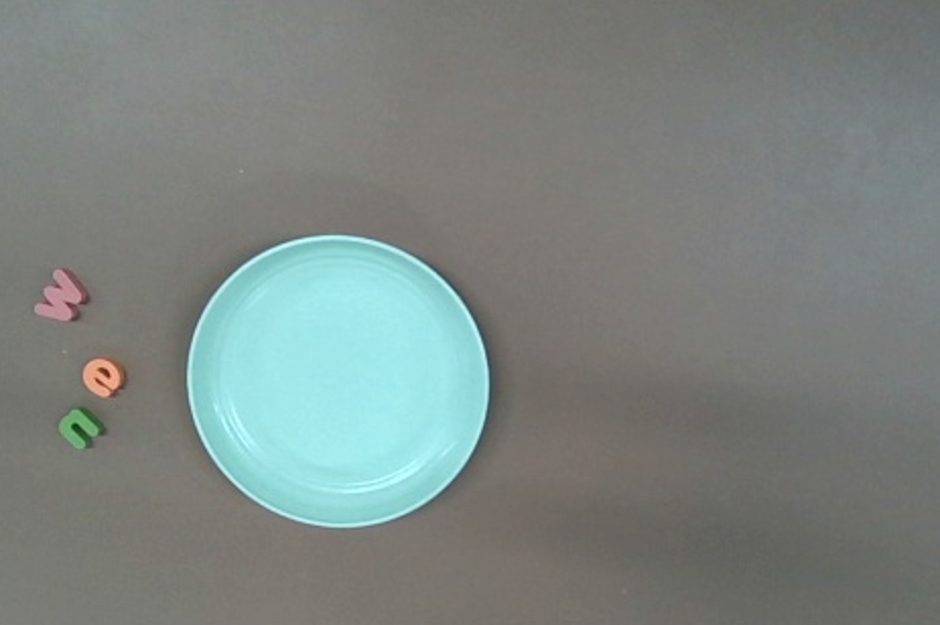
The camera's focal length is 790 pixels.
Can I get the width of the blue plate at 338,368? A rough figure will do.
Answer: 0.20 m
